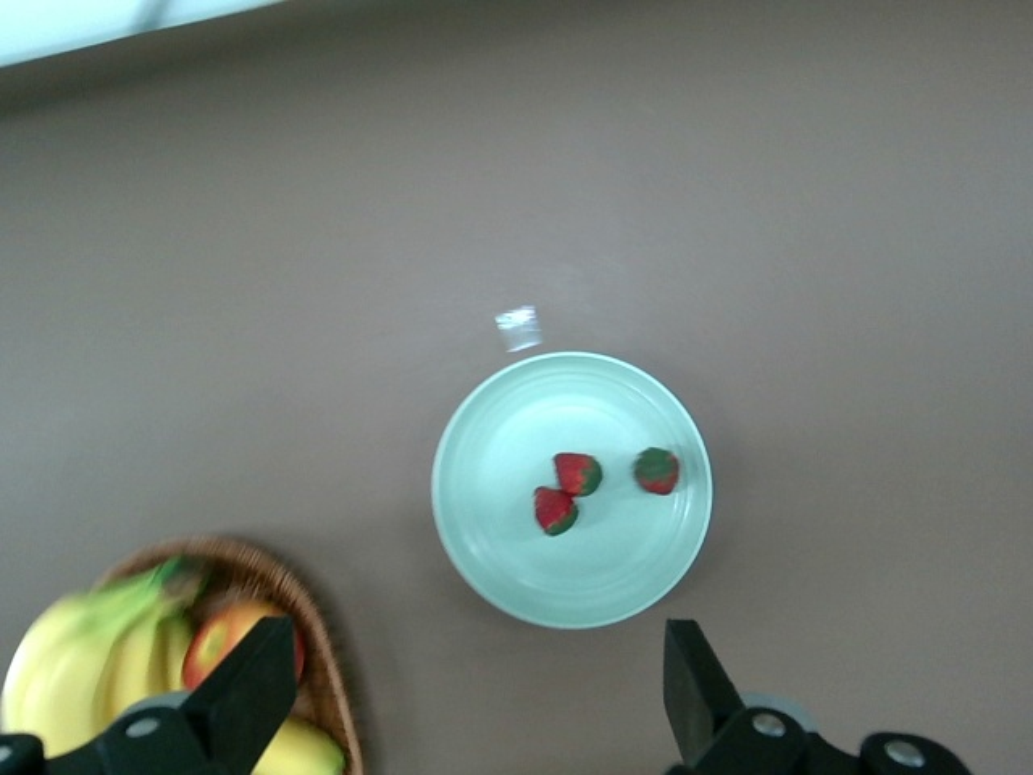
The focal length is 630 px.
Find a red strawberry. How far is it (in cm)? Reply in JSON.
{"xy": [578, 472], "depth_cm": 43.6}
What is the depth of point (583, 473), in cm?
43.6
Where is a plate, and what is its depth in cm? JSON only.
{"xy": [633, 541], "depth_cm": 45.8}
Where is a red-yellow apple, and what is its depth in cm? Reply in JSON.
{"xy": [228, 625], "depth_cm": 42.8}
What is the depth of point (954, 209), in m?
0.445
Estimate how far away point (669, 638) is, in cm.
14.3
